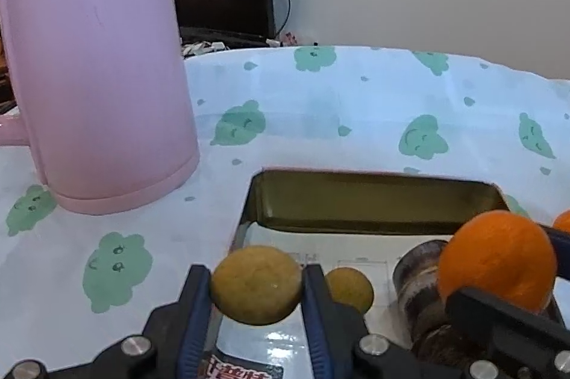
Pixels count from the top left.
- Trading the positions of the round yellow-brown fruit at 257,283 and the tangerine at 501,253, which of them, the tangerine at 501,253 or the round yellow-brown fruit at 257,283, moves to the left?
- The tangerine
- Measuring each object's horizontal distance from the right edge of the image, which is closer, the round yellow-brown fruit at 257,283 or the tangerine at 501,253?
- The tangerine
